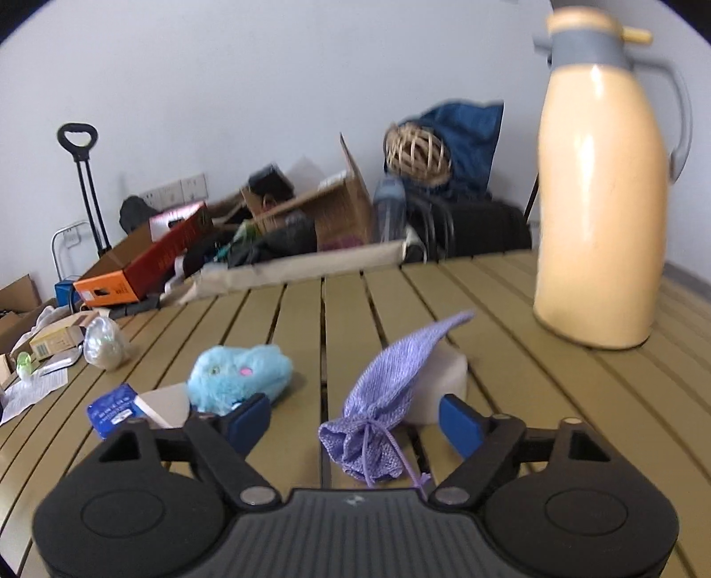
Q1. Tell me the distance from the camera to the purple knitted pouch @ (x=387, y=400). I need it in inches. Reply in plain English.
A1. Judging by eye, the purple knitted pouch @ (x=387, y=400) is 7 inches from the camera.

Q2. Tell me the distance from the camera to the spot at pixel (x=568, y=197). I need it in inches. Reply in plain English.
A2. Judging by eye, the spot at pixel (x=568, y=197) is 9 inches from the camera.

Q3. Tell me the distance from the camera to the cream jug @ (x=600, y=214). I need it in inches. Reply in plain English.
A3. Judging by eye, the cream jug @ (x=600, y=214) is 8 inches from the camera.

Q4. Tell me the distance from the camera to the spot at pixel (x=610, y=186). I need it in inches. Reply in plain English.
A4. Judging by eye, the spot at pixel (x=610, y=186) is 7 inches from the camera.

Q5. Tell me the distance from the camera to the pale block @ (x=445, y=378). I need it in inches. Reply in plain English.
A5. Judging by eye, the pale block @ (x=445, y=378) is 8 inches from the camera.

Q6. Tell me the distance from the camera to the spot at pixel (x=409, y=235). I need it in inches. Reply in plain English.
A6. Judging by eye, the spot at pixel (x=409, y=235) is 23 inches from the camera.

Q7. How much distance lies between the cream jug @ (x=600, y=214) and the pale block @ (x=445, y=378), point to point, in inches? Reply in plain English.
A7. The real-world distance between the cream jug @ (x=600, y=214) and the pale block @ (x=445, y=378) is approximately 7 inches.

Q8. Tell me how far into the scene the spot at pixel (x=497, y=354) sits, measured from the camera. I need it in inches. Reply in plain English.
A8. The spot at pixel (x=497, y=354) appears at a camera distance of 11 inches.

